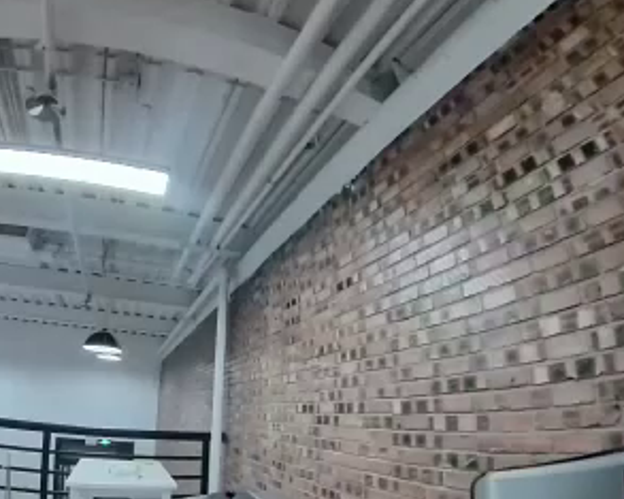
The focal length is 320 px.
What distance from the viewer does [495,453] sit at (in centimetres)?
80.7

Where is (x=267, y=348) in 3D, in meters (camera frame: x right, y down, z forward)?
(-0.307, 0.703, 2.221)

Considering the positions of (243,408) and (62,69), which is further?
(243,408)

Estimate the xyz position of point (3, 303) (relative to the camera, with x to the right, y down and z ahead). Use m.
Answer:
(-5.281, 0.622, 3.948)

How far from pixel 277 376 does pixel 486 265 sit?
4.761ft

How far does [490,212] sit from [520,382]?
54.4 centimetres

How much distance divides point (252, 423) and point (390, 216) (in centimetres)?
174.2

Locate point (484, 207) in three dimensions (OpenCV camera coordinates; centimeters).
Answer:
(58.6, -15.8, 111.5)

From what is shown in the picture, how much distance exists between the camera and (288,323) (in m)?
2.046

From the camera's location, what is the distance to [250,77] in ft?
4.920

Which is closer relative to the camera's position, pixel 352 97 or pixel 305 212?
pixel 352 97

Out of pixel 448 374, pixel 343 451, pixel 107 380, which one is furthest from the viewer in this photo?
pixel 107 380

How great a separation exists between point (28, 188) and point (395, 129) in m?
2.873

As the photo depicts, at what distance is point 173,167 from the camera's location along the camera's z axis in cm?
243.1

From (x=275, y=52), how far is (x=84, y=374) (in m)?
5.935

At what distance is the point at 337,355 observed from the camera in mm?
1557

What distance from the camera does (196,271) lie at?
3.198 meters

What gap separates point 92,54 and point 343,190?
1.591 metres

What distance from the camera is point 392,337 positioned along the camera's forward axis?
1297 millimetres

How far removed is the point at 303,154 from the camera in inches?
95.62

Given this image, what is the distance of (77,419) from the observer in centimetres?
418.4

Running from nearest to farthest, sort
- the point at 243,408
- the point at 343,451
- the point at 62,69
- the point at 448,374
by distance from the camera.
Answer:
the point at 448,374 → the point at 343,451 → the point at 62,69 → the point at 243,408

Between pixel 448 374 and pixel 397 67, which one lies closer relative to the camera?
pixel 448 374
